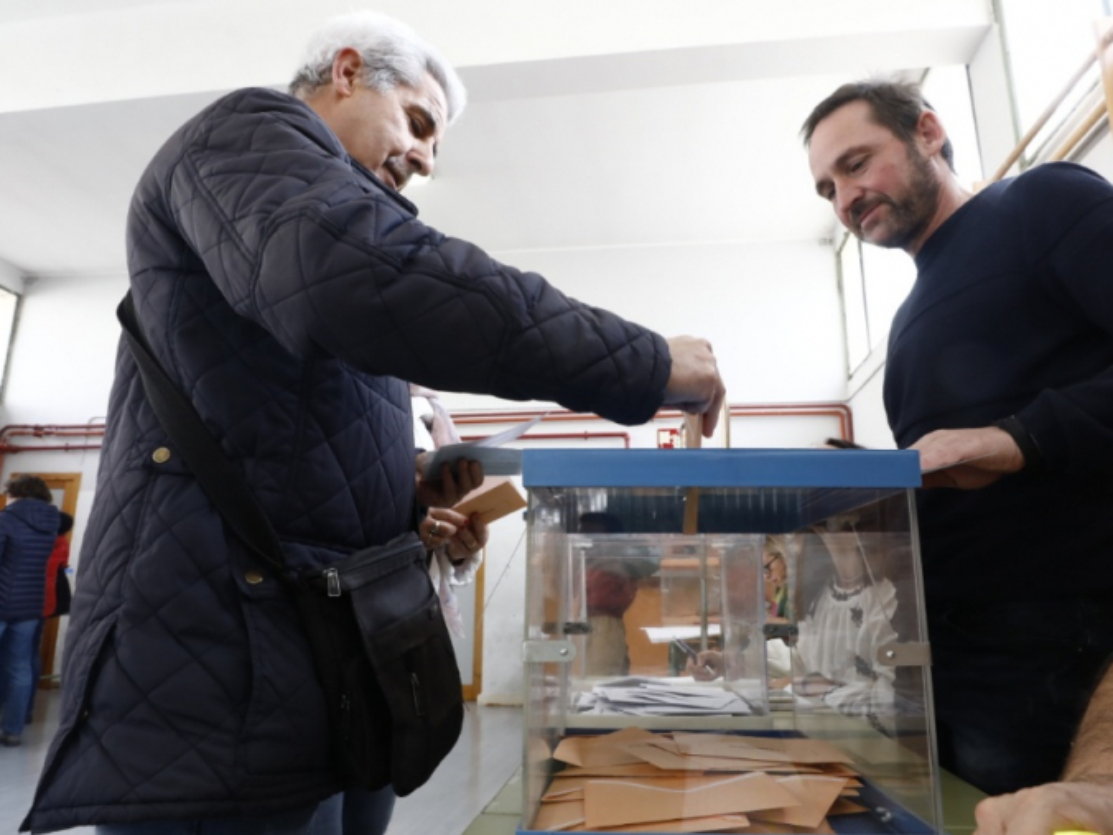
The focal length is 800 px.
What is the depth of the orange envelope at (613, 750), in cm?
76.2
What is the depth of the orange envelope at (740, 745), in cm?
76.4
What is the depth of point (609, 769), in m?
0.708
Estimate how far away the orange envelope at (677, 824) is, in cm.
62.0
